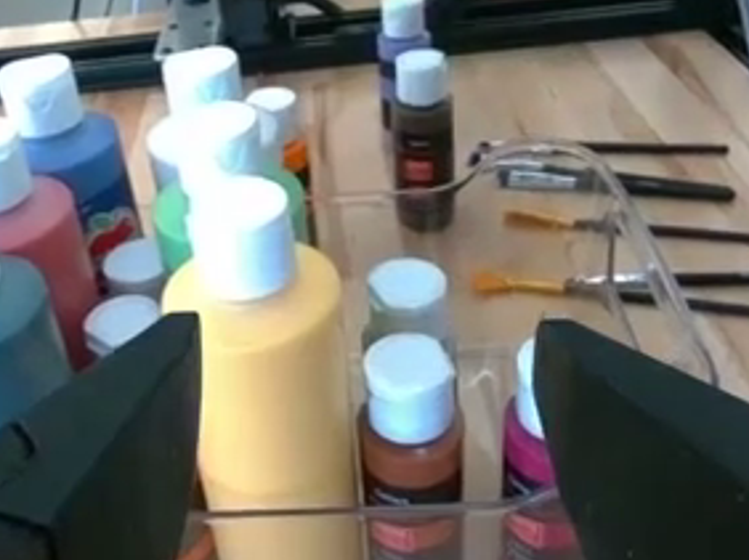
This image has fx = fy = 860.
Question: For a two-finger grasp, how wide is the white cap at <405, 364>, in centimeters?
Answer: About 2.5 cm, judging by the image.

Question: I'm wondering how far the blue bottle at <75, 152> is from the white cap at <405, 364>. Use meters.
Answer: Looks like 0.144 m.

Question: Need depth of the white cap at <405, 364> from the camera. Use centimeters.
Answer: It's about 25.7 cm away.

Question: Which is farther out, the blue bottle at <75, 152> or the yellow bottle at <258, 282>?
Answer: The blue bottle is further.

